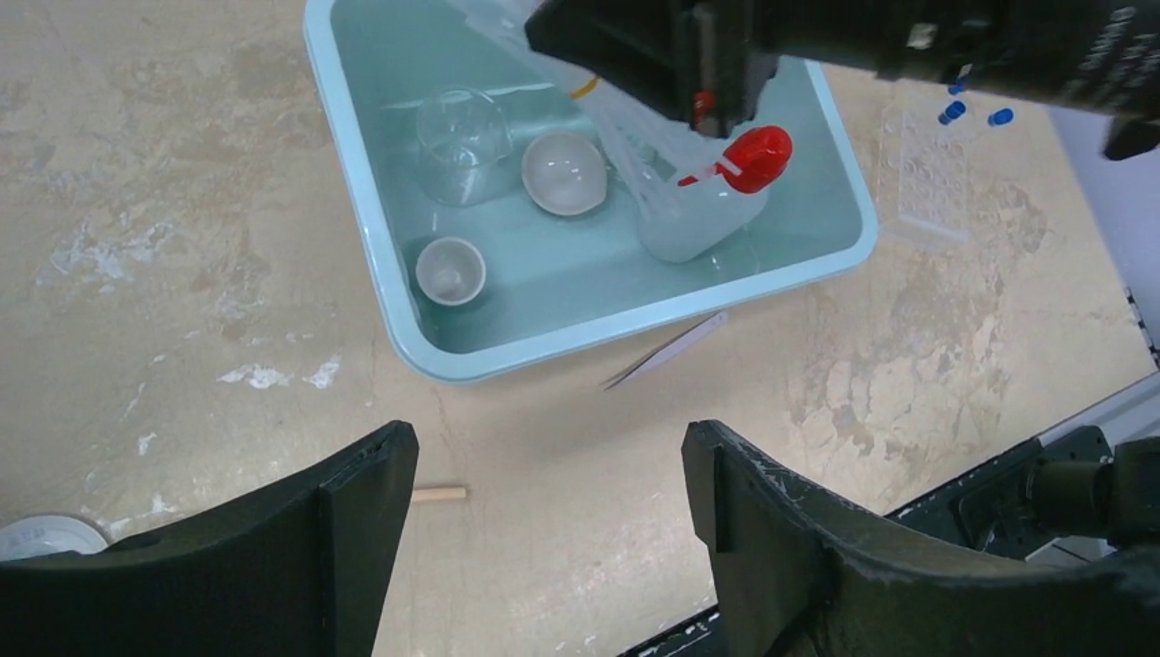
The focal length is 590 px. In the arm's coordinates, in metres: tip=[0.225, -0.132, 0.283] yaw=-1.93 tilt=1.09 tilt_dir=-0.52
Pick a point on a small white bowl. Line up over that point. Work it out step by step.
Small white bowl: pixel (565, 171)
Going straight down, the gripper lands at: (463, 460)
Gap right in the image ≈ 0.062 m
Gap up in the image ≈ 0.211 m
Image right, in the arm's axes = (cos(yaw), sin(yaw)) = (cos(-1.93), sin(-1.93)) = (-0.352, -0.936)
Image up, in the arm's axes = (-sin(yaw), cos(yaw)) = (0.936, -0.352)
Move = gap right × image right + gap up × image up = 0.062 × (-0.352, -0.936) + 0.211 × (0.936, -0.352) = (0.176, -0.132) m
Goal = tip + move = (0.225, -0.132) + (0.176, -0.132) = (0.401, -0.264) m
Length of the move = √(0.176² + (-0.132)²) = 0.220 m
Lined up to begin with (within 0.02 m)? 0.220 ≥ 0.02, so no
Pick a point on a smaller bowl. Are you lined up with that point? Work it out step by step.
Smaller bowl: pixel (449, 266)
Going straight down, the gripper lands at: (463, 460)
Gap right in the image ≈ -0.019 m
Gap up in the image ≈ 0.123 m
Image right, in the arm's axes = (cos(yaw), sin(yaw)) = (cos(-1.93), sin(-1.93)) = (-0.352, -0.936)
Image up, in the arm's axes = (-sin(yaw), cos(yaw)) = (0.936, -0.352)
Move = gap right × image right + gap up × image up = -0.019 × (-0.352, -0.936) + 0.123 × (0.936, -0.352) = (0.122, -0.026) m
Goal = tip + move = (0.225, -0.132) + (0.122, -0.026) = (0.347, -0.158) m
Length of the move = √(0.122² + (-0.026)²) = 0.125 m
Lined up (within 0.02 m)? 0.125 ≥ 0.02, so no
